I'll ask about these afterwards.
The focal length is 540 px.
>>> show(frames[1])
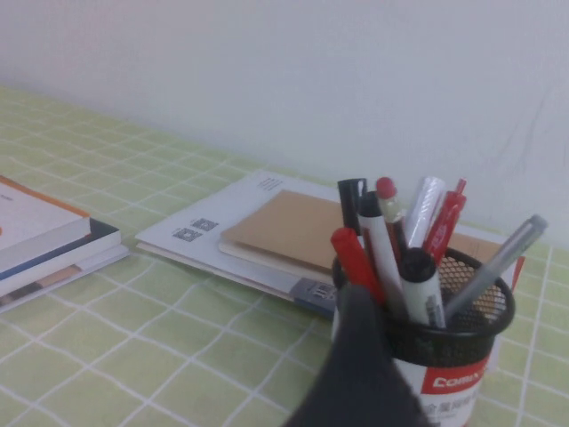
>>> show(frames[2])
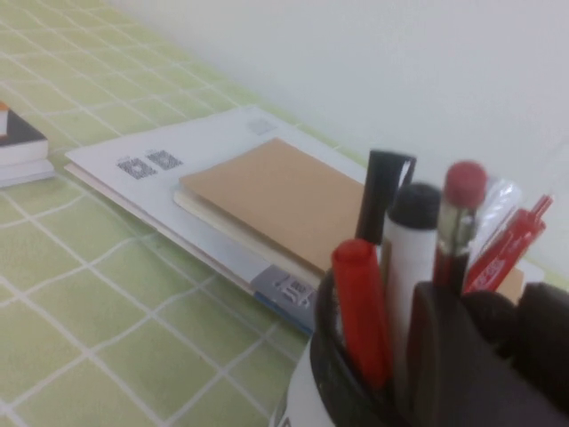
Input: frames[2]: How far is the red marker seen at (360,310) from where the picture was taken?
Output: The camera is 14.6 cm from the red marker seen at (360,310).
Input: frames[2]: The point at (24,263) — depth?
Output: 27.8 cm.
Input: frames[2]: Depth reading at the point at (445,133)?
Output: About 49.5 cm.
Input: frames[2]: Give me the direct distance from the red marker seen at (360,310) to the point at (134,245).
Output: Just about 19.9 cm.
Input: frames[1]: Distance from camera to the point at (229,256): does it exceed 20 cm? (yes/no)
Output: Yes.
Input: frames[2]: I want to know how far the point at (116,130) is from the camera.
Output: Close to 41.8 cm.
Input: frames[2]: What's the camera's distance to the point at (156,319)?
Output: 27.5 cm.
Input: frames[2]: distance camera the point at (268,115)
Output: 49.1 cm.
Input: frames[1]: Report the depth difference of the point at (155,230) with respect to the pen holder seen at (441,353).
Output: The point at (155,230) is farther by 21.3 cm.
